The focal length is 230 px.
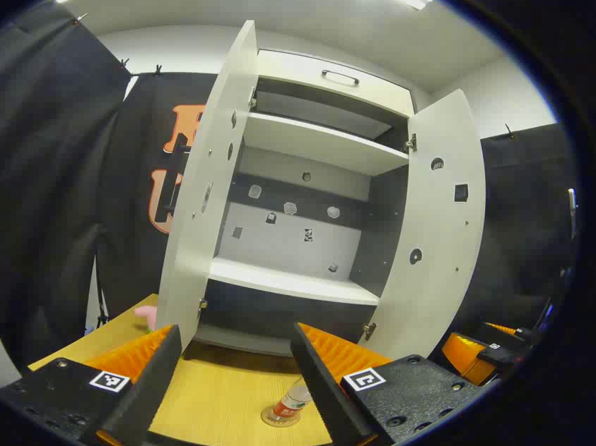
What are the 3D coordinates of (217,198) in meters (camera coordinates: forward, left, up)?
(0.385, 0.143, 0.050)

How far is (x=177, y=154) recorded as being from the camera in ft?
2.676

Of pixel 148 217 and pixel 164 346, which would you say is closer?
pixel 164 346

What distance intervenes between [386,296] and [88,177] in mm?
1154

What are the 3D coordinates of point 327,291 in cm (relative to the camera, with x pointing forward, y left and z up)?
(56.0, -8.5, -19.9)

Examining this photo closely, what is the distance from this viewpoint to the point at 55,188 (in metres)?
0.445

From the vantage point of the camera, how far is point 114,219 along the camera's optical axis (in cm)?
72.5

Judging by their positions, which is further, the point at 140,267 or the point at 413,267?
the point at 140,267

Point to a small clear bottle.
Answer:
[288,406]

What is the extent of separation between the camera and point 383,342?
0.451 meters

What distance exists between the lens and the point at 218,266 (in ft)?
1.829

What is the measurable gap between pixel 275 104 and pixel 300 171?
0.292m

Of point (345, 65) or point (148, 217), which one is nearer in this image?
point (345, 65)

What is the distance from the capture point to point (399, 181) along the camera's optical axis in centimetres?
64.7

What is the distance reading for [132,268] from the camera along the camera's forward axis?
76.7 cm

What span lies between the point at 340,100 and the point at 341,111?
7.2 centimetres

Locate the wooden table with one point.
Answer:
(223,399)

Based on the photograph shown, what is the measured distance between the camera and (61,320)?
1.432 feet

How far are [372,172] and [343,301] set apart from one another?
0.529 m

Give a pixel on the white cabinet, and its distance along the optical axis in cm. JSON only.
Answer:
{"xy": [290, 283], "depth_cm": 57.7}
